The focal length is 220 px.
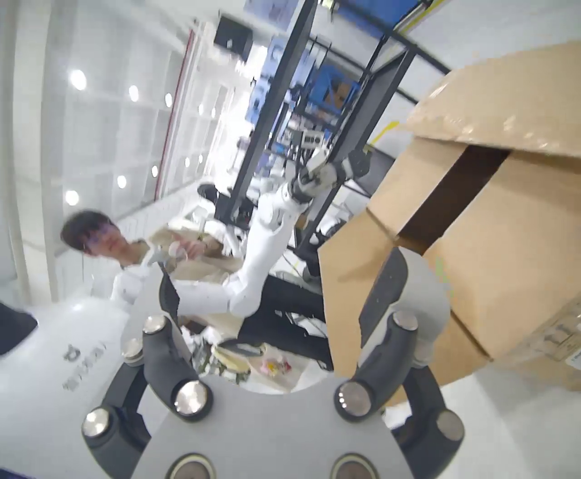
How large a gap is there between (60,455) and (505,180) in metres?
0.532

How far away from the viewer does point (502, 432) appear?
0.214m

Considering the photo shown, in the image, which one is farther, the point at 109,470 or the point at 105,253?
the point at 105,253

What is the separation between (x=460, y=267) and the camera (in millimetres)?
175

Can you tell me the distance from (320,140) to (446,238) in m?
0.371

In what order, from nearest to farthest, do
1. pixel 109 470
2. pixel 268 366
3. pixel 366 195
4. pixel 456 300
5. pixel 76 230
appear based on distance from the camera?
pixel 109 470 → pixel 456 300 → pixel 76 230 → pixel 268 366 → pixel 366 195

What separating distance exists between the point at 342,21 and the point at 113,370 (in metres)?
3.950

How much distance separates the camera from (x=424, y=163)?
0.284 metres

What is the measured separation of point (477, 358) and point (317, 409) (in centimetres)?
15.6

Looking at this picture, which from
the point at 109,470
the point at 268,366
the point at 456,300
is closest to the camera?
the point at 109,470

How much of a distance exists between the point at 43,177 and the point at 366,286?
4.028m

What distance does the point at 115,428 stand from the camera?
0.057 meters

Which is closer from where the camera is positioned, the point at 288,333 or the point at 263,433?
the point at 263,433

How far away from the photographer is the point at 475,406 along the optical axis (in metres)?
0.253

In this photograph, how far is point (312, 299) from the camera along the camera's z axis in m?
1.190

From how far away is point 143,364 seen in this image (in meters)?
0.075

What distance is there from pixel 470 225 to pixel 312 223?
717 mm

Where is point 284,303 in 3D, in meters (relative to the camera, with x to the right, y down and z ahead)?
(0.000, 0.335, 1.141)

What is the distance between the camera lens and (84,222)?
88.2 cm

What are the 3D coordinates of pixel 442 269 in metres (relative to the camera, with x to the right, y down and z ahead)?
(0.142, 0.027, 0.191)

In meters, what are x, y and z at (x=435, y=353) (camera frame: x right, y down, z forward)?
(0.119, 0.089, 0.166)

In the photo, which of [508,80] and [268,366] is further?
[268,366]

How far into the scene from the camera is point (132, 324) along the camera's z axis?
0.085 m
